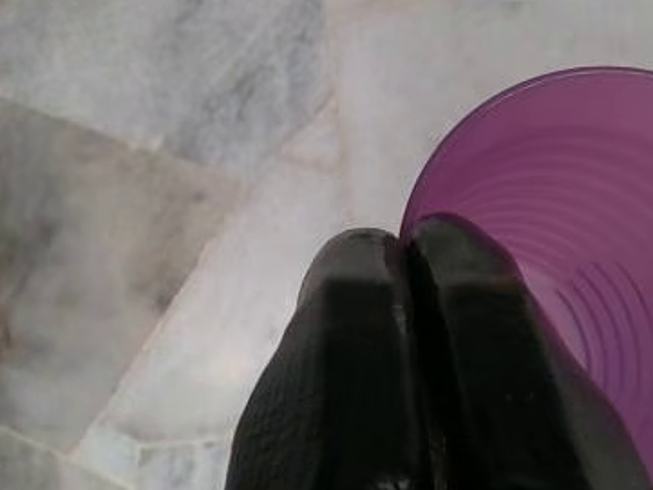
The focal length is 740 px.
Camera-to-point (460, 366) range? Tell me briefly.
It's about 65 millimeters away.
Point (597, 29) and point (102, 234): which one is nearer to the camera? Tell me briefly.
Point (597, 29) is nearer the lens.
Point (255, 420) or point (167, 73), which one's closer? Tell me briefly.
Point (255, 420) is nearer the lens.
